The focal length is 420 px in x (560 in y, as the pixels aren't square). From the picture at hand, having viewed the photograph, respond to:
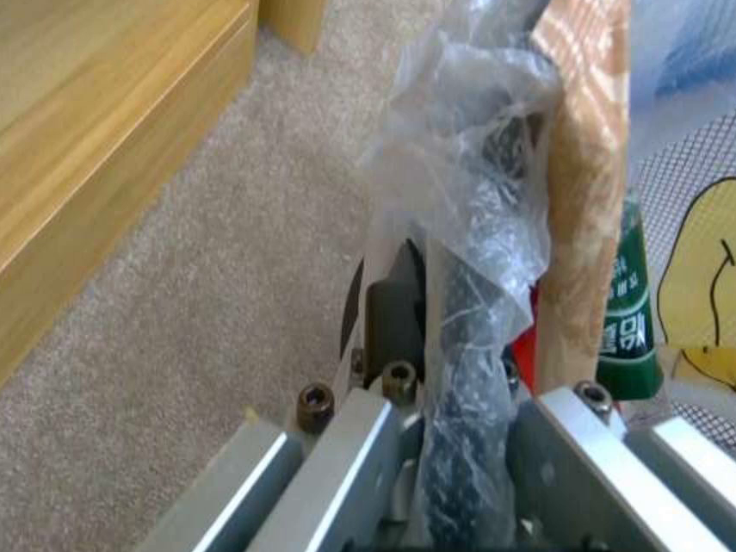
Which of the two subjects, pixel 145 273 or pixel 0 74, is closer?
pixel 0 74

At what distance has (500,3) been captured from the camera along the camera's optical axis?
108mm

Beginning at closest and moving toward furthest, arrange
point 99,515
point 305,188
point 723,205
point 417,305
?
point 417,305 < point 723,205 < point 99,515 < point 305,188

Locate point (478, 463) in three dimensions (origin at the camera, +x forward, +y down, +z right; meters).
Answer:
(0.095, 0.032, 0.025)

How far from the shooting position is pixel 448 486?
9.5cm

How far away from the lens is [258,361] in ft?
1.37

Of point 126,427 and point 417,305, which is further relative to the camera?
point 126,427

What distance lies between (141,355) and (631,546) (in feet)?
1.33

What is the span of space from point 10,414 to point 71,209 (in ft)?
0.43

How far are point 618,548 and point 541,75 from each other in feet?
0.24

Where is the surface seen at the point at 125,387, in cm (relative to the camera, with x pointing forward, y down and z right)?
(37.0, 7.3, -21.1)

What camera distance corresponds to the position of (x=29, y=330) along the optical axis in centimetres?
34.2

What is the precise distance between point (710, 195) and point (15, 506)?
1.531 ft

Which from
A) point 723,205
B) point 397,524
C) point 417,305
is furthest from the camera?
point 723,205

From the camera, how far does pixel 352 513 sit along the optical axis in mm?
76

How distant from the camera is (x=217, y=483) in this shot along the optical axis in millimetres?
75

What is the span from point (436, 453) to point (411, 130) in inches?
2.58

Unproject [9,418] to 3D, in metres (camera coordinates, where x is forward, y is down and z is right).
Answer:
(0.335, 0.084, -0.282)

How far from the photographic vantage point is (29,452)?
0.33m

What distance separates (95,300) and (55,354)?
4.6 cm

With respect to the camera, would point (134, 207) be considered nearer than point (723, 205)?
No

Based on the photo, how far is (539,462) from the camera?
0.09m

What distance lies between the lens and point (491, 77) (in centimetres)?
10.2
